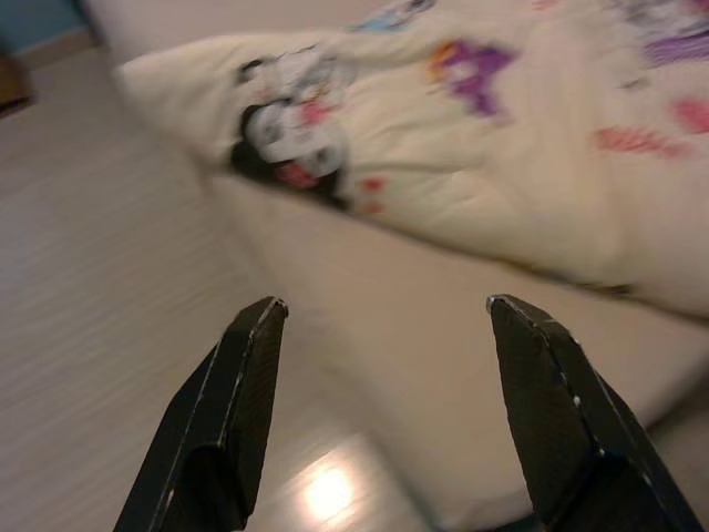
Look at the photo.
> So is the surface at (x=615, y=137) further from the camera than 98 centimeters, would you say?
no
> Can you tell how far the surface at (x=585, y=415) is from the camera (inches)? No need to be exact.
3 inches
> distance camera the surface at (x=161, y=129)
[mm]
650 millimeters
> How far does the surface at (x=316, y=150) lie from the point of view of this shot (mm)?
530 millimeters
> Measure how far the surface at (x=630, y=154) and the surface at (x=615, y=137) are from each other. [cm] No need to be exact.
2 centimeters
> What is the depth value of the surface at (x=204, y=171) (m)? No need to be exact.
0.69 meters
